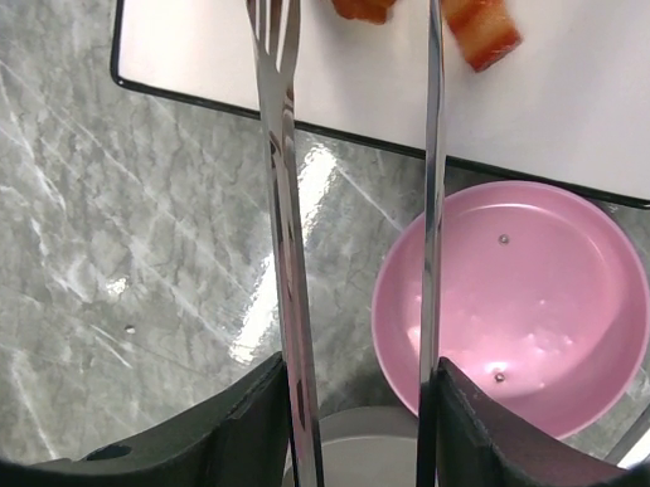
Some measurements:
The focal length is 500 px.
Input: What's the left-right separation from the fingertips to the shallow round pink dish located at (544, 302)?
Output: Right by 7.8 centimeters.
Input: Sideways move to line up with the white plate located at (583, 110), please.
Output: Right by 7.9 centimeters.
Input: I want to know how far the white plate located at (583, 110) is from the camera.
Output: Approximately 18.2 centimeters.
